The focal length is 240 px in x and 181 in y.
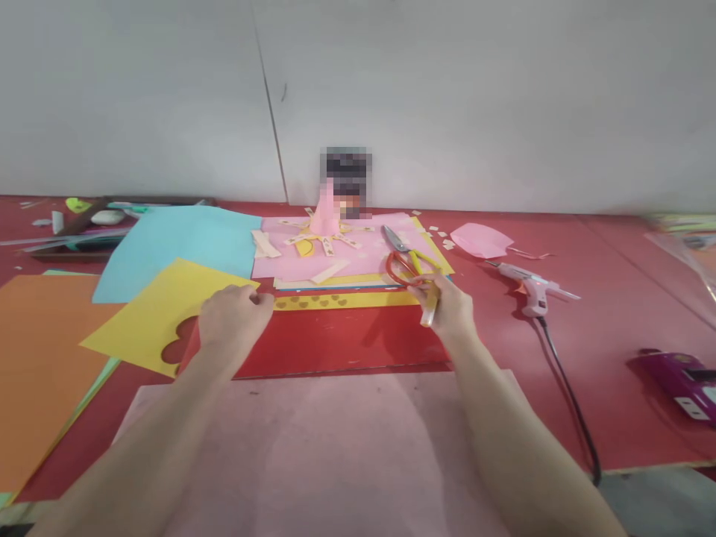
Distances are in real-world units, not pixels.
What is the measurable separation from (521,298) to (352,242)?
325 millimetres

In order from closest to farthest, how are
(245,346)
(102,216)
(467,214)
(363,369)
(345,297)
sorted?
(245,346) < (363,369) < (345,297) < (102,216) < (467,214)

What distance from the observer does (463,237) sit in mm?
502

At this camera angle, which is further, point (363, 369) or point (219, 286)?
point (219, 286)

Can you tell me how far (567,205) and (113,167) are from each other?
1.04m

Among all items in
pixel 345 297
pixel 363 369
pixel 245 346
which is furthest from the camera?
pixel 345 297

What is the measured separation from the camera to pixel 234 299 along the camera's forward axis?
277 mm

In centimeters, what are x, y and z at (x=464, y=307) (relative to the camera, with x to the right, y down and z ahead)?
(13.3, 6.5, 30.6)

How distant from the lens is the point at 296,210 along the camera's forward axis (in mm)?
530

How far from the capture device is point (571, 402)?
0.31m

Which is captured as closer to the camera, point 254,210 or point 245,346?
point 245,346

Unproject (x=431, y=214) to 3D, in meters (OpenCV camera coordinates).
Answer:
(0.178, -0.176, 0.583)

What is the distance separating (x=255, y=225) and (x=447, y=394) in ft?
1.59

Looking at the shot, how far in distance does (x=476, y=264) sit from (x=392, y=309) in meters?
0.22

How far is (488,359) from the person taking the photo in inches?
10.85

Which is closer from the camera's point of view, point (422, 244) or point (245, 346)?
point (245, 346)

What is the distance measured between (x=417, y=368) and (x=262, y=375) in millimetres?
196

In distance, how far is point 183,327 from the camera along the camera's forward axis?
1.014 feet

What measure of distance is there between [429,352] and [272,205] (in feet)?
1.62

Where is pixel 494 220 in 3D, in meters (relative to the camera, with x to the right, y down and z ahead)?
(0.332, -0.155, 0.594)

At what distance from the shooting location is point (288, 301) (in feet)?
1.11

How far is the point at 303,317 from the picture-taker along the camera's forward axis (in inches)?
13.26

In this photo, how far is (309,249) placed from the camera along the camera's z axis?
0.43m
